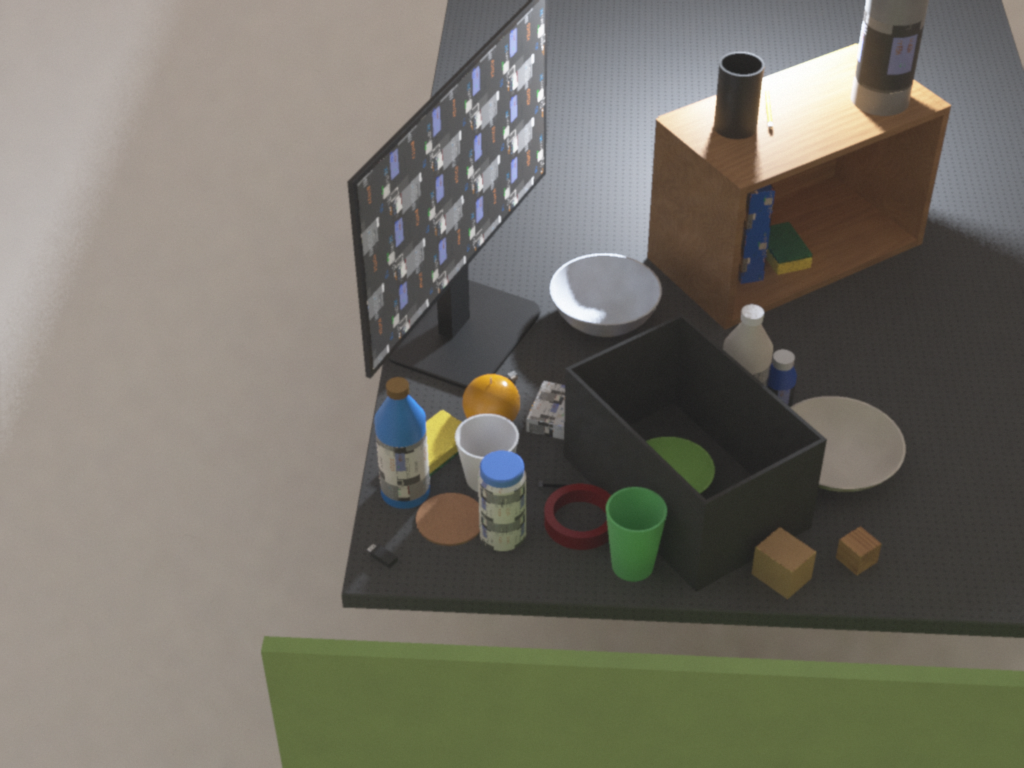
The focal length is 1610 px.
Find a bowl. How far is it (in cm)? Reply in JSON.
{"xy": [605, 294], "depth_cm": 253.2}
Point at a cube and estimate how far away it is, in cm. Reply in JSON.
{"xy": [858, 550], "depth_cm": 210.2}
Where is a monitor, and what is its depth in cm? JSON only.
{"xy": [452, 212], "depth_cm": 228.2}
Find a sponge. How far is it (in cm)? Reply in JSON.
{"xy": [787, 249], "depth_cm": 255.9}
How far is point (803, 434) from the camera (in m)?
2.10
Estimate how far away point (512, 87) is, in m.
2.33
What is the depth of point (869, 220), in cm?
265.9
